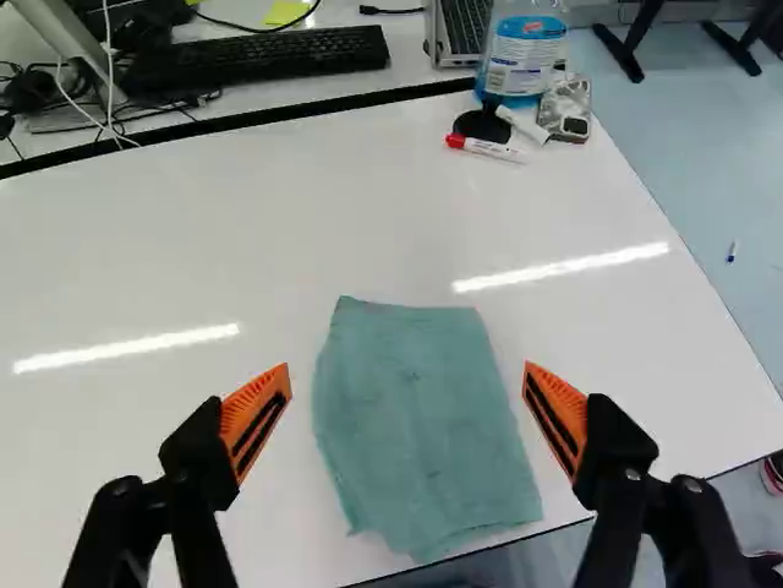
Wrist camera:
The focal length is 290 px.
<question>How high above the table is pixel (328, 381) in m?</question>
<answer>Measured up from the table, pixel (328, 381) is at 0.032 metres.</answer>
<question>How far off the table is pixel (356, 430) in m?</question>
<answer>Pixel (356, 430) is 0.032 metres above the table.</answer>
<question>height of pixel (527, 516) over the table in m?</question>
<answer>Measured up from the table, pixel (527, 516) is at 0.016 metres.</answer>
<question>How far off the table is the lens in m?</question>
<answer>The camera is 0.313 metres above the table.</answer>
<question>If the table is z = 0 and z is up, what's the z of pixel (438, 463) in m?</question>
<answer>Pixel (438, 463) is 0.024 metres above the table.</answer>
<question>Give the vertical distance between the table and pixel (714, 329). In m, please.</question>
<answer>Measured up from the table, pixel (714, 329) is at 0.000 metres.</answer>
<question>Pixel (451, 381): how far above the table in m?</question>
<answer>Relative to the table, the height of pixel (451, 381) is 0.019 metres.</answer>
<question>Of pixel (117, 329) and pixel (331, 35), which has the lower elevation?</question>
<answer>The one that's lower is pixel (117, 329).</answer>
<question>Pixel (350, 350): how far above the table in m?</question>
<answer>Measured up from the table, pixel (350, 350) is at 0.036 metres.</answer>
